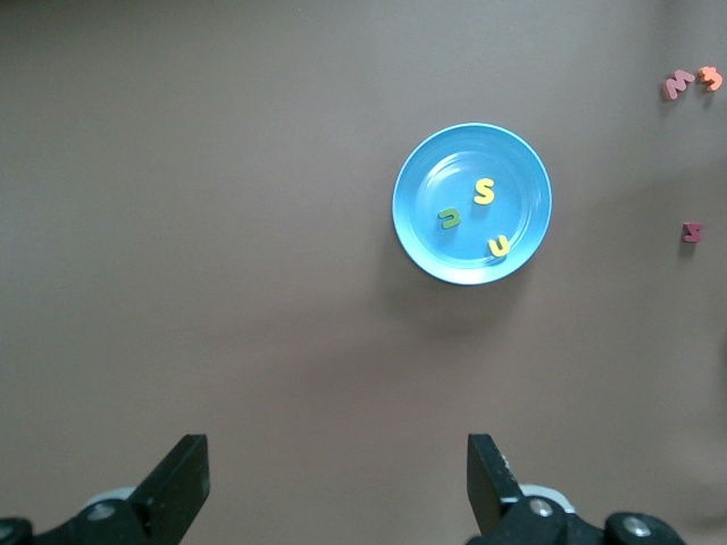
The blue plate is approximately 19.5 cm in width.
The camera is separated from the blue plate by 55.0 cm.
